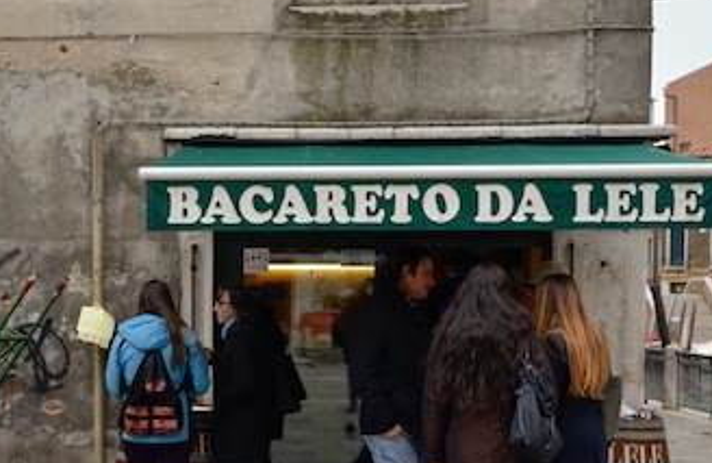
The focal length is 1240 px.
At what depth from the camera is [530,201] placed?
266 inches

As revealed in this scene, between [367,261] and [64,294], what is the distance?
1.97 m

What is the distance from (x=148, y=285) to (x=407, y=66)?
7.29 feet

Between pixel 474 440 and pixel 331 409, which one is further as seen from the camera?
pixel 331 409

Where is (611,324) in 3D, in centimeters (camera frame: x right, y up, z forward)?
(156, -57, 780)

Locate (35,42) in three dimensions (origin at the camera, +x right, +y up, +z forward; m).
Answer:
(-2.07, 1.22, 7.92)

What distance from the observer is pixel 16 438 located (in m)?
7.91

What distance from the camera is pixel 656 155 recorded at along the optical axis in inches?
284

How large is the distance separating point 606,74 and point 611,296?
1367 millimetres

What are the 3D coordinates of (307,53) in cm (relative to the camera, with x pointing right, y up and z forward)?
(-31, 113, 792)

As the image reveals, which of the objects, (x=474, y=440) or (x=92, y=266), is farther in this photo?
(x=92, y=266)

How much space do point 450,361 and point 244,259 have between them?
96.9 inches

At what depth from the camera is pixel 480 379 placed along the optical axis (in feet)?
19.0

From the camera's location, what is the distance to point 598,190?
6.77m

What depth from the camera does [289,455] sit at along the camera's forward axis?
8.04 m

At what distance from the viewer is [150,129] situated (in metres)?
7.92

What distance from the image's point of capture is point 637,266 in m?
7.89

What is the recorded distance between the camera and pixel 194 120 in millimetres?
7920

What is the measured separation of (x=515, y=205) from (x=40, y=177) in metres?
3.13

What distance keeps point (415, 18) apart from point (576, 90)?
43.0 inches
